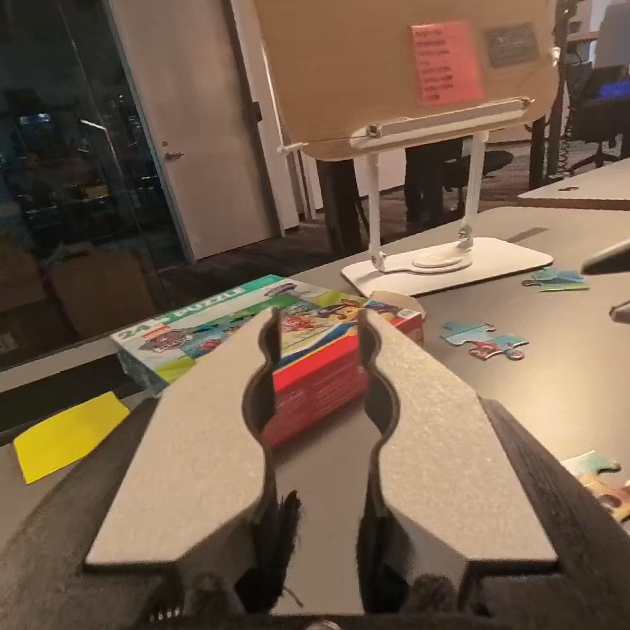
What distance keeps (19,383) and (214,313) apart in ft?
0.710

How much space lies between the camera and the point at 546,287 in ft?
1.427

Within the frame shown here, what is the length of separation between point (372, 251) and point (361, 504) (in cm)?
38.2

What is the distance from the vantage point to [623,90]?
3639 mm

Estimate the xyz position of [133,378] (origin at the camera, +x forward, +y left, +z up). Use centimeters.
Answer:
(38.3, 16.0, -6.0)

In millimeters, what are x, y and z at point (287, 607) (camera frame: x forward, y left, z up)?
(169, 11, -124)

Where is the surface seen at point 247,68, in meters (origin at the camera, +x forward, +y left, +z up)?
(4.000, 0.571, 2.103)

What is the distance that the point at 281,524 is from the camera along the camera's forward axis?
0.209 m

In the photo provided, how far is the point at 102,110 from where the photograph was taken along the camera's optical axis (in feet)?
12.239

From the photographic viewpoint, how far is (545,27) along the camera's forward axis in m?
0.523

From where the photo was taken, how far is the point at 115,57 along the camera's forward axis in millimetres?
3637

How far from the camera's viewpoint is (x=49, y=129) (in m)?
3.776

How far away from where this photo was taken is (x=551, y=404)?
0.263m

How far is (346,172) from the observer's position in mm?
3097
